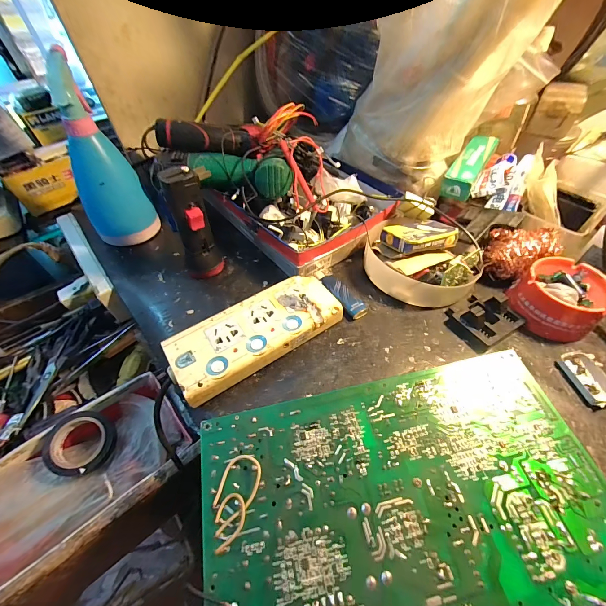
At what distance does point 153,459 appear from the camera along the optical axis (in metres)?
0.330

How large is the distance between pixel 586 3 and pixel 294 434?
1.979 ft

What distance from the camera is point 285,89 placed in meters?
0.526

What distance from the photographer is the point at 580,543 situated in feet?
0.621

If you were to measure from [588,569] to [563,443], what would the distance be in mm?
74

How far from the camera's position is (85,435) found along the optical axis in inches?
14.74

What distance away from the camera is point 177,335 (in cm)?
29.3

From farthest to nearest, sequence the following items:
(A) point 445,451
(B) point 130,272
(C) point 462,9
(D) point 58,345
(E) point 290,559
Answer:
(D) point 58,345 → (B) point 130,272 → (C) point 462,9 → (A) point 445,451 → (E) point 290,559

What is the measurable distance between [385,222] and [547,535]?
0.332 metres

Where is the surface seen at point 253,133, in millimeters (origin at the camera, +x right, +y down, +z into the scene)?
(-69, -234, 412)

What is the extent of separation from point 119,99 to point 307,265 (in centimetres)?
35.7

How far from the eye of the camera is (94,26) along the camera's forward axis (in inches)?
14.07

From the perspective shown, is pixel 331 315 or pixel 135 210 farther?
pixel 135 210

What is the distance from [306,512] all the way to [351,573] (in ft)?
0.134

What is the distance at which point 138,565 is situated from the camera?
69.4 cm

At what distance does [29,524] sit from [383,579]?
0.336m

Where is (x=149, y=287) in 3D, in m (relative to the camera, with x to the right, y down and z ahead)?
(-0.190, -0.019, 0.369)

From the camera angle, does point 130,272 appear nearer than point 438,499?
No

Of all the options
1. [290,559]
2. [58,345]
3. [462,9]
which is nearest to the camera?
[290,559]

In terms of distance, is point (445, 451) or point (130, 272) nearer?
point (445, 451)

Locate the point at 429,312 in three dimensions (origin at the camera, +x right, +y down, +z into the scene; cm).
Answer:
(14.7, 1.1, 34.6)

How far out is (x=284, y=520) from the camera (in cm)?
19.8

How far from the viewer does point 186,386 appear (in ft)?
0.853
